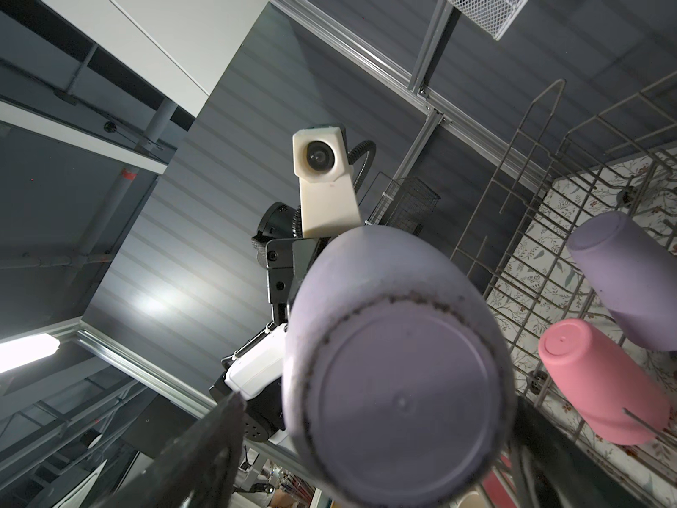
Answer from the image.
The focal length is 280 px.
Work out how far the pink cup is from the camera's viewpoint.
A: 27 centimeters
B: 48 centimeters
A: 27 centimeters
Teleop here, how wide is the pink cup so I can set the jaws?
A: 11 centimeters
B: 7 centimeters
B: 7 centimeters
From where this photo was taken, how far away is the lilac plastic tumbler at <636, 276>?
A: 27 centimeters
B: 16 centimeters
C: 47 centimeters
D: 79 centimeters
A: 27 centimeters
